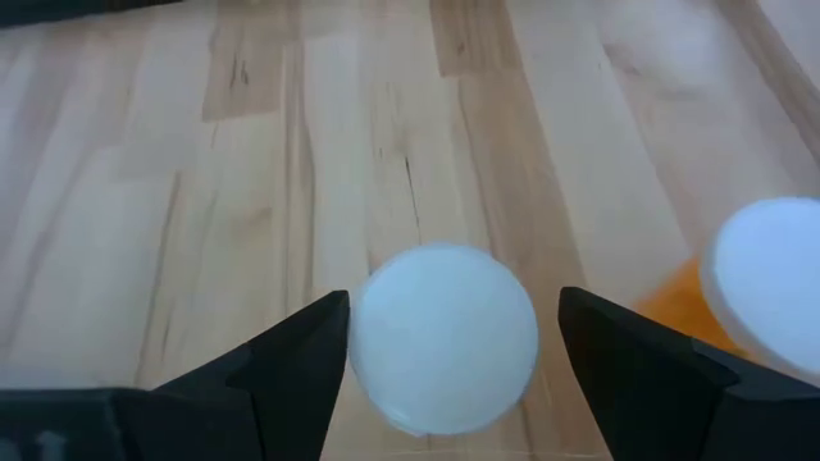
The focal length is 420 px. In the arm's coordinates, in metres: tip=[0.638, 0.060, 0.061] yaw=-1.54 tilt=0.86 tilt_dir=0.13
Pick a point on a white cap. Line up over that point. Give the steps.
White cap: pixel (442, 320)
Going straight down, the gripper lands at: (452, 306)
Error right in the picture ≈ -0.002 m
Error up in the picture ≈ -0.007 m
Picture right, in the arm's axes = (cos(yaw), sin(yaw)) = (cos(-1.54), sin(-1.54)) = (0.031, -1.000)
Picture up, in the arm's axes = (-sin(yaw), cos(yaw)) = (1.000, 0.031)
Move = error right × picture right + error up × picture up = -0.002 × (0.031, -1.000) + (-0.007) × (1.000, 0.031) = (-0.007, 0.002) m
Target = tip + move = (0.638, 0.060) + (-0.007, 0.002) = (0.631, 0.062) m
Length of the move = √((-0.007)² + 0.002²) = 0.007 m
Lined up to begin with (within 0.02 m)? 0.007 < 0.02, so yes
